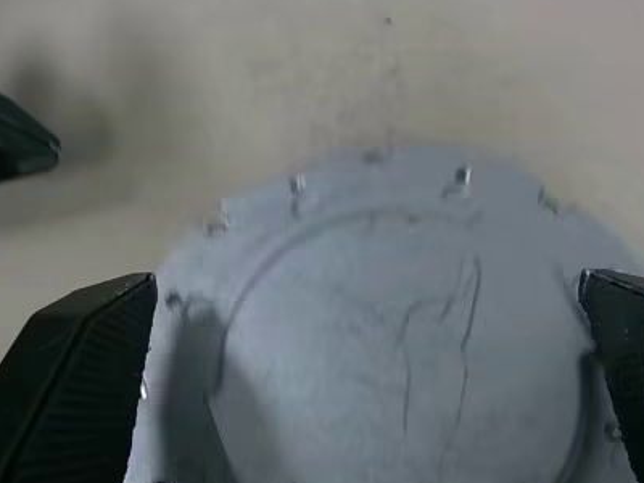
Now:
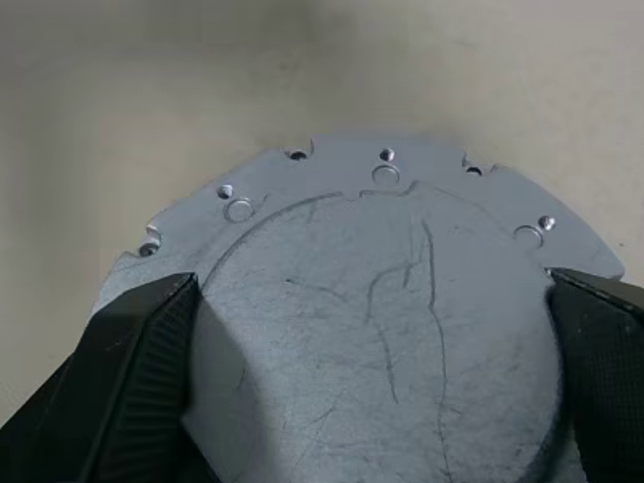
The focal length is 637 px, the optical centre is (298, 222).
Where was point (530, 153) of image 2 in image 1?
[596, 193]
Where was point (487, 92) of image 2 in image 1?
[551, 136]
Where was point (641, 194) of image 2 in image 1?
out of view
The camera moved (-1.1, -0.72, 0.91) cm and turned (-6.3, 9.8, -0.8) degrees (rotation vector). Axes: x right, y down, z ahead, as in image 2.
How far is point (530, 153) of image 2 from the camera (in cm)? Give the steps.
Same point in image 1: (596, 193)
Lens distortion: small
Corrected for the turn = (596, 193) rotated by (6.3, -9.8, 0.8) degrees = (475, 129)
Disparity in x = 475 − 530 = -55 px
Pixels from centre = 475 − 298 = 177 px
Depth = (focal length × move right − pixels from centre × move ahead) ÷ disparity = (637 × (-1.1) − 177 × 0.91) ÷ (-55) = (-700.7 − 161.07) ÷ (-55) = -861.77 ÷ (-55) = 15.7 cm
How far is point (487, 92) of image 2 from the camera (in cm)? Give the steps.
Same point in image 1: (551, 136)
Lens distortion: small
Corrected for the turn = (551, 136) rotated by (6.3, -9.8, 0.8) degrees = (437, 72)
Disparity in x = 437 − 487 = -50 px
Pixels from centre = 437 − 298 = 139 px
Depth = (focal length × move right − pixels from centre × move ahead) ÷ disparity = (637 × (-1.1) − 139 × 0.91) ÷ (-50) = (-700.7 − 126.49) ÷ (-50) = -827.19 ÷ (-50) = 16.5 cm
